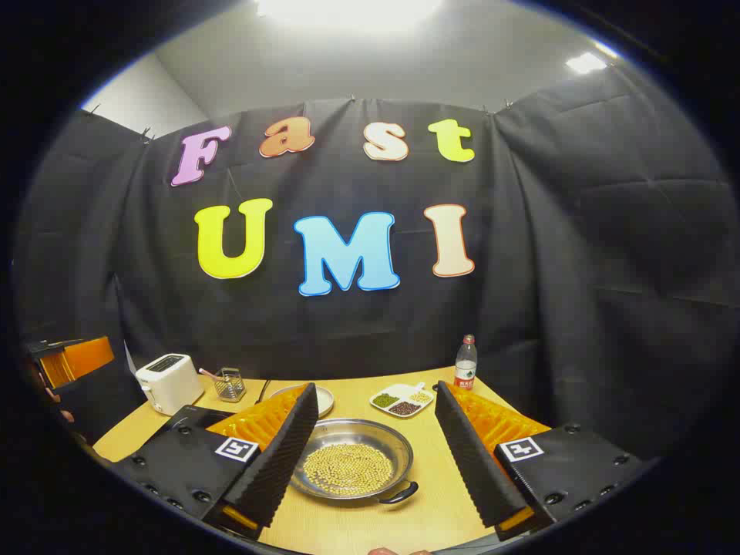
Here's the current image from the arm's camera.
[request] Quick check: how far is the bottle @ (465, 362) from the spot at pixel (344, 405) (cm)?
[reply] 39.0 centimetres.
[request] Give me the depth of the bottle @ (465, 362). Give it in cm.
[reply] 62.5 centimetres.
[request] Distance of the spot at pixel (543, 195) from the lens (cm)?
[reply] 74.8 centimetres.
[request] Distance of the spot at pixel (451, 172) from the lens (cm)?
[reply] 87.4 centimetres.
